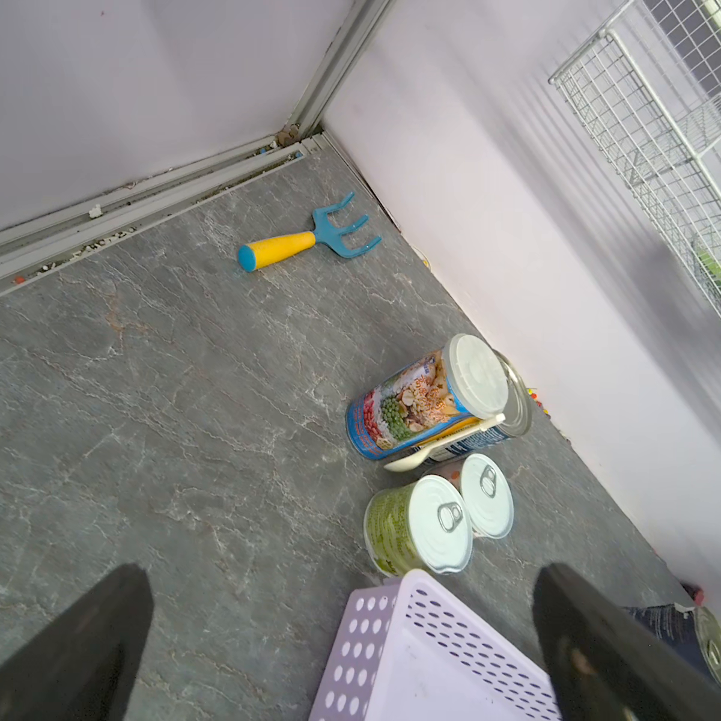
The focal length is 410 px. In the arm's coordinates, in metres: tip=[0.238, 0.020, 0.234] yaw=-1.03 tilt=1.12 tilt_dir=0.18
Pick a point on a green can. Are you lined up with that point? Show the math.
Green can: pixel (416, 524)
Spot straight below the gripper: (124, 602)
Gap right in the image ≈ 0.199 m
Gap up in the image ≈ 0.052 m
Image right, in the arm's axes = (cos(yaw), sin(yaw)) = (cos(-1.03), sin(-1.03)) = (0.515, -0.857)
Image up, in the arm's axes = (-sin(yaw), cos(yaw)) = (0.857, 0.515)
Move = gap right × image right + gap up × image up = 0.199 × (0.515, -0.857) + 0.052 × (0.857, 0.515) = (0.147, -0.144) m
Goal = tip + move = (0.238, 0.020) + (0.147, -0.144) = (0.385, -0.124) m
Distance to move = √(0.147² + (-0.144)²) = 0.206 m
Lined up (within 0.02 m)? 0.206 ≥ 0.02, so no
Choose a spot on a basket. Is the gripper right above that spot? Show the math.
Basket: pixel (428, 656)
Spot straight below the gripper: (124, 602)
Gap right in the image ≈ 0.254 m
Gap up in the image ≈ -0.039 m
Image right, in the arm's axes = (cos(yaw), sin(yaw)) = (cos(-1.03), sin(-1.03)) = (0.515, -0.857)
Image up, in the arm's axes = (-sin(yaw), cos(yaw)) = (0.857, 0.515)
Move = gap right × image right + gap up × image up = 0.254 × (0.515, -0.857) + (-0.039) × (0.857, 0.515) = (0.097, -0.238) m
Goal = tip + move = (0.238, 0.020) + (0.097, -0.238) = (0.335, -0.218) m
Distance to move = √(0.097² + (-0.238)²) = 0.257 m
Lined up (within 0.02 m)? 0.257 ≥ 0.02, so no
